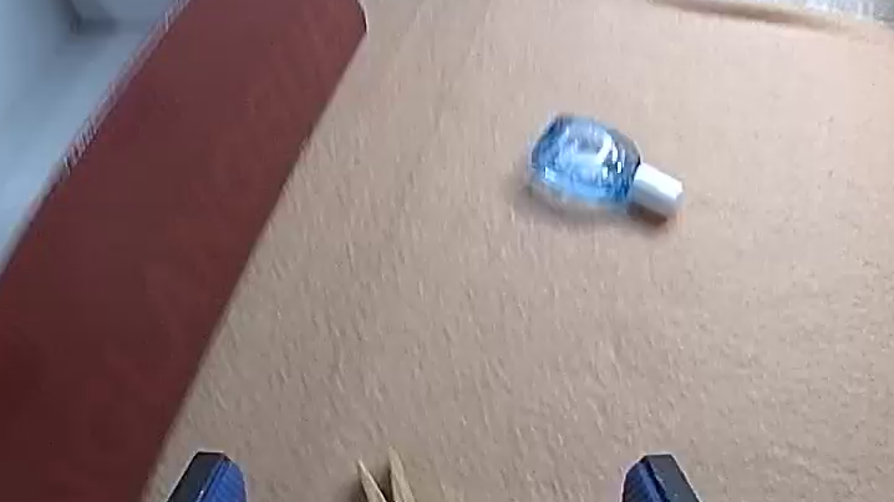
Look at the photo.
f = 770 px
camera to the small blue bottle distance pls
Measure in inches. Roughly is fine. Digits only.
11
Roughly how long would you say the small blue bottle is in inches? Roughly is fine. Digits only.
2
